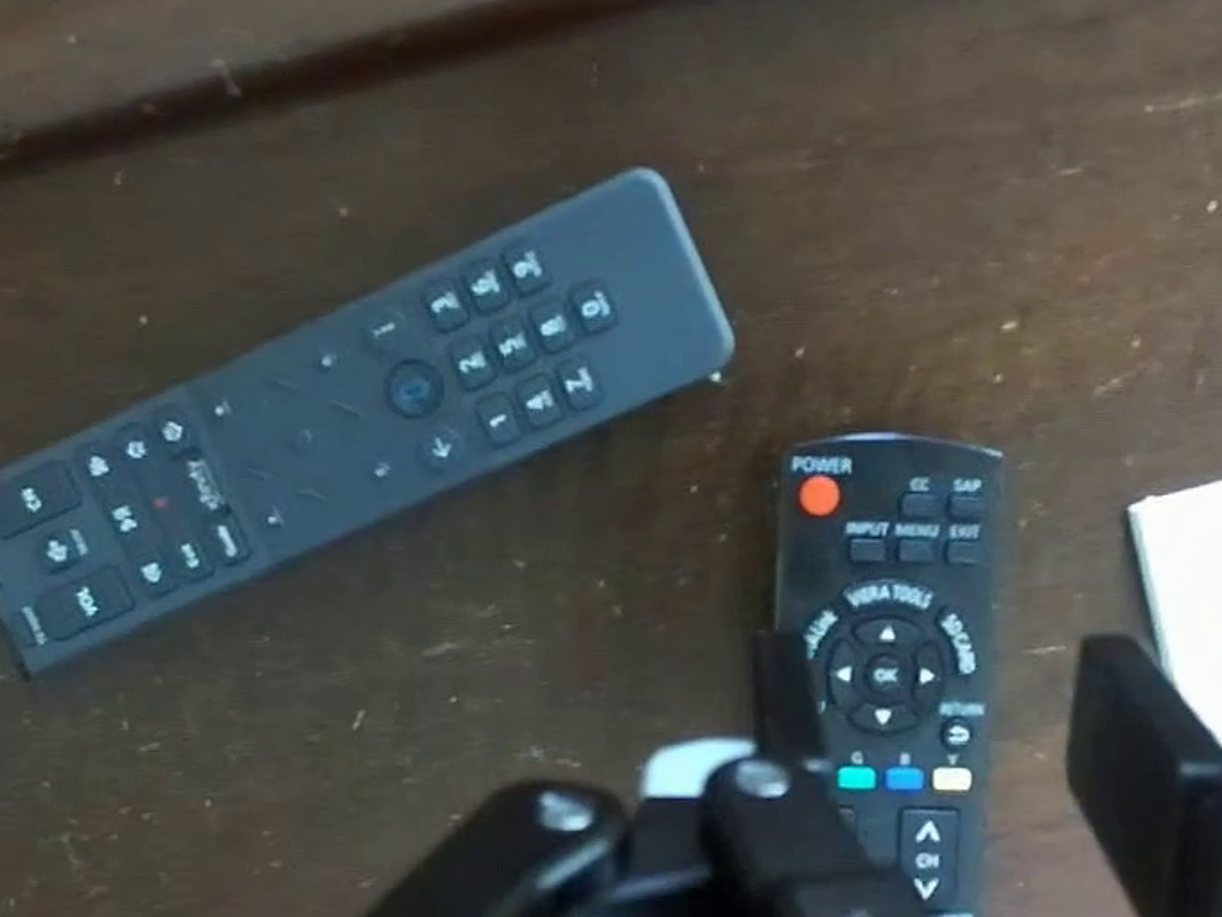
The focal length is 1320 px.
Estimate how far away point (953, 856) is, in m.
0.291
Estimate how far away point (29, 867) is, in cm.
30.5
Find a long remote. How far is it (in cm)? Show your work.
Pixel: (553, 327)
Edge pixels: (296, 327), (384, 516)
Size in pixels = sqrt((384 - 296)**2 + (516 - 327)**2) = 208 px
Physical size ~ 4.3 cm
Depth = focal length * physical size / size in pixels = 1320 * 4.3 / 208 = 27.3 cm
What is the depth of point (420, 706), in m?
0.306
